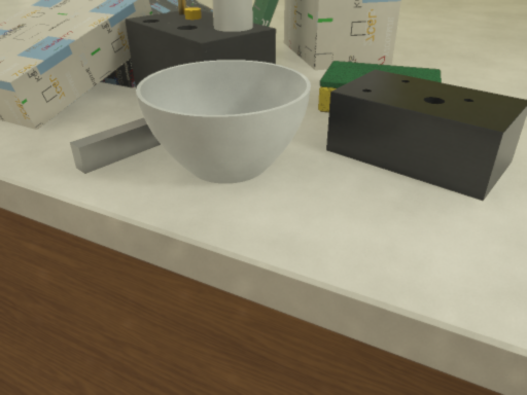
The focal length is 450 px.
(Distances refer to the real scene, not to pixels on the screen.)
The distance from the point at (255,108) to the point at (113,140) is 4.1 inches.
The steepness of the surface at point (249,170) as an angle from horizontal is 54 degrees.
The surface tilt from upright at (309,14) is 0 degrees.
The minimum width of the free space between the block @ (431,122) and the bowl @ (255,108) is 0.8 inches.
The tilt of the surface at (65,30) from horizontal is 14 degrees.
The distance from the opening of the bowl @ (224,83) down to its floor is 2.2 inches.
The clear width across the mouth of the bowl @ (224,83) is 4.1 inches.
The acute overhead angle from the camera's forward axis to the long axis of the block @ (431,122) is 51 degrees.
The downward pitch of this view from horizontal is 32 degrees.
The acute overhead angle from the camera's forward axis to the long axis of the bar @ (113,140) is 44 degrees.
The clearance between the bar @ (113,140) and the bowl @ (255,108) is 0.7 inches.
